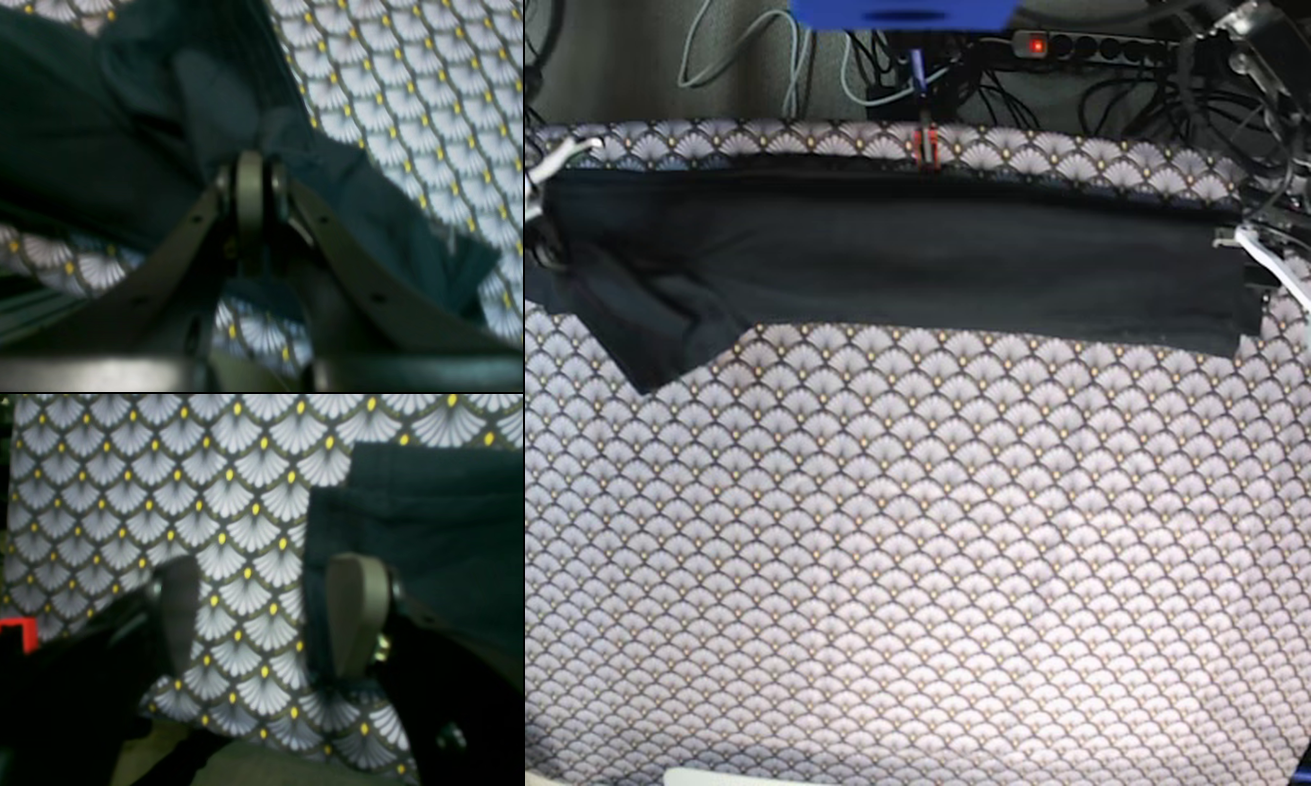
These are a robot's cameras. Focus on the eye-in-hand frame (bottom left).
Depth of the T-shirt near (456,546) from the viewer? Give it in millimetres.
151 mm.
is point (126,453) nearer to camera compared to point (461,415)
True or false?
False.
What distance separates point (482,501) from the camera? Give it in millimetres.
147 mm.
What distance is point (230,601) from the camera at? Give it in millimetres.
187 mm.
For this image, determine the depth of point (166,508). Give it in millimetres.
198 mm.
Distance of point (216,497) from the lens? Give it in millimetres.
189 mm.
